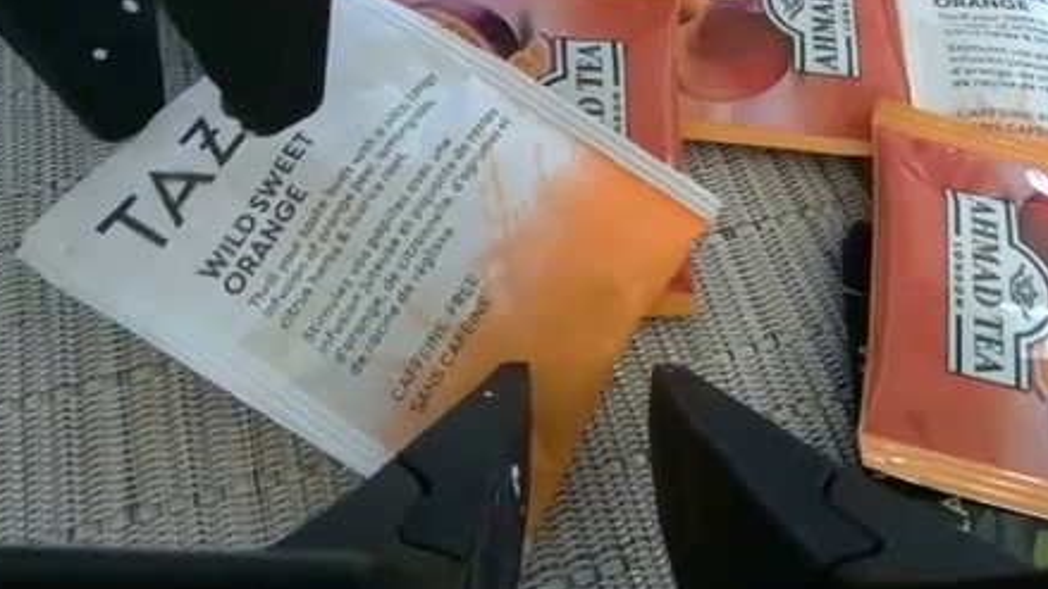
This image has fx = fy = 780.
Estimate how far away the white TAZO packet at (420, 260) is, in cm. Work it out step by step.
Physical span ≈ 7.8 cm
Edge pixels: (164, 107), (609, 374)
Span in the image = sqrt((609 - 164)^2 + (374 - 107)^2) = 519 px
Distance from the camera = focal length * physical span / span in the image = 780 * 7.8 / 519 = 11.7 cm
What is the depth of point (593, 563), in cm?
10.1
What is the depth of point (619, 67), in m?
0.131
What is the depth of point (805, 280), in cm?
12.3
